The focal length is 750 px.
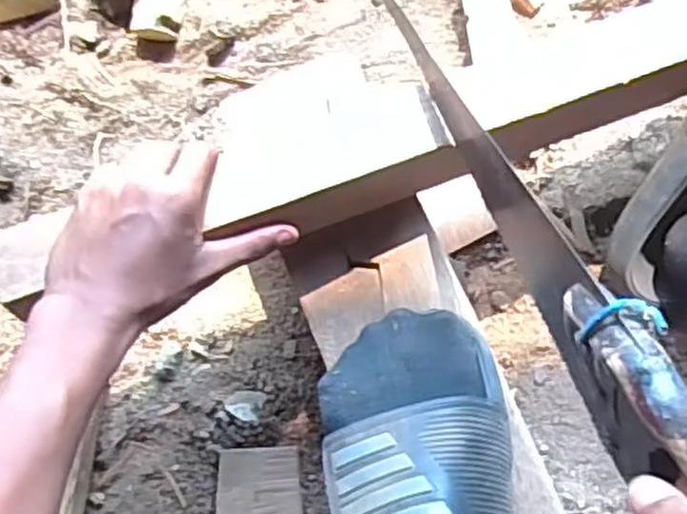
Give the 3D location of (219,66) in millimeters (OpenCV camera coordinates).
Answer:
(-100, -153, 610)

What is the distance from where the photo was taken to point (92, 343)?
15.15 inches

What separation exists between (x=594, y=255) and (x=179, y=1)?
381 millimetres

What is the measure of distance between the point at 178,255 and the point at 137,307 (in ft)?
0.119

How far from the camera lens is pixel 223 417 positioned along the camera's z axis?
57.9 cm

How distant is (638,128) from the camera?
1.833 ft

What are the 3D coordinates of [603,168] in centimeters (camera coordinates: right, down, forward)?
(19.7, -6.7, 55.9)

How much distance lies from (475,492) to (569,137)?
0.295 meters

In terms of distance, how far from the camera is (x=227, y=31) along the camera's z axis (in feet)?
1.983

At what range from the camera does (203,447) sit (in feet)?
1.907

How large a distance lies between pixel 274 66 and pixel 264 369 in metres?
0.240

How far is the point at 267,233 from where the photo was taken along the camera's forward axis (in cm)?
45.3

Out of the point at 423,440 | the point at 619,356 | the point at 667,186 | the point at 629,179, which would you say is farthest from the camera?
the point at 629,179

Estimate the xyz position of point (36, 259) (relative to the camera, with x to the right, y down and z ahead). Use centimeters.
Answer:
(-18.0, 0.2, 45.1)

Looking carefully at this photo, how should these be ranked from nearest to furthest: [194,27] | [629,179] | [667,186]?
[667,186] → [629,179] → [194,27]

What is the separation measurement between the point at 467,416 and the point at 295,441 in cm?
19.3

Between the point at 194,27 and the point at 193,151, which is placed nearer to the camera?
the point at 193,151

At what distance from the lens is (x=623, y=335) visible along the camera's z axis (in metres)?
0.276

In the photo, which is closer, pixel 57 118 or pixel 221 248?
pixel 221 248

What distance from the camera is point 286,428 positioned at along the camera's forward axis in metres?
0.574

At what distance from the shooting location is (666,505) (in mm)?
234

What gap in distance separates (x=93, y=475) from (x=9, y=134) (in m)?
0.281

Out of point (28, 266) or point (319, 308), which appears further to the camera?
point (319, 308)
